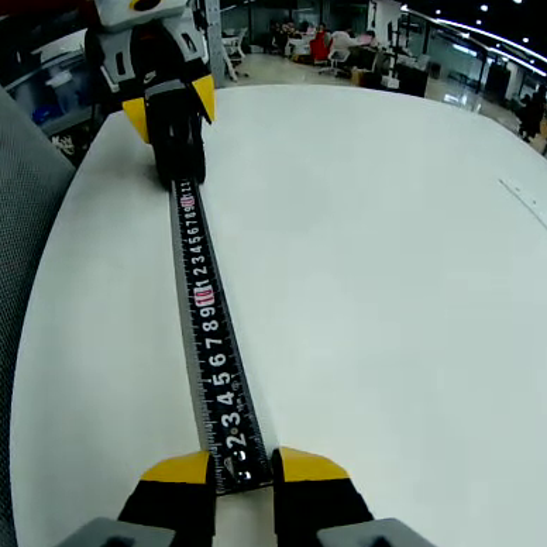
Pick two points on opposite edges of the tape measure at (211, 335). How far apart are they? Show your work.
Physical span ≈ 2.5 cm
Edge pixels: (185, 342), (231, 330)
Span in pixels = √((231 − 185)² + (342 − 330)²) = 48 px
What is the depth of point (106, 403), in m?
0.142
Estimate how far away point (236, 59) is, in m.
3.646
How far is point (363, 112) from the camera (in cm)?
40.7
